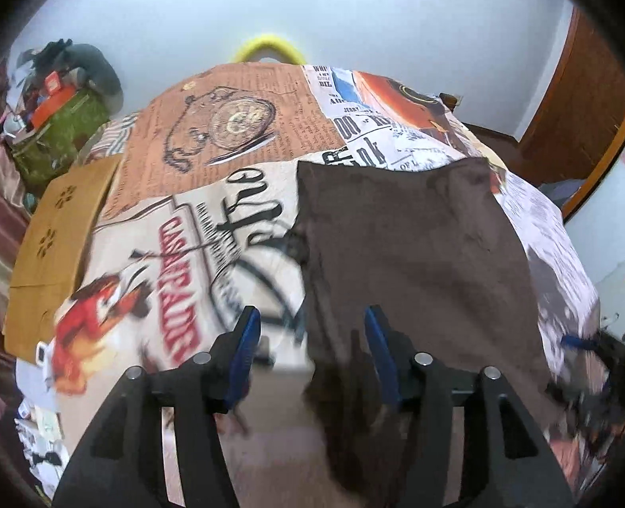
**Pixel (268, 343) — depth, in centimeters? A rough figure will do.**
About 17 cm

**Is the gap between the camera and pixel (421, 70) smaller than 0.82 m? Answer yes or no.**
No

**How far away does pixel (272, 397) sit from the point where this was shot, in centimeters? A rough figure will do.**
About 15 cm

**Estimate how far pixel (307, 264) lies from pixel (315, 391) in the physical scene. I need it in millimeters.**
About 94 mm

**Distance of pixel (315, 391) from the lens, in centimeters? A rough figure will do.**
About 15 cm

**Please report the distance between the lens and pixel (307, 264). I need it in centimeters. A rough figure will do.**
About 19 cm

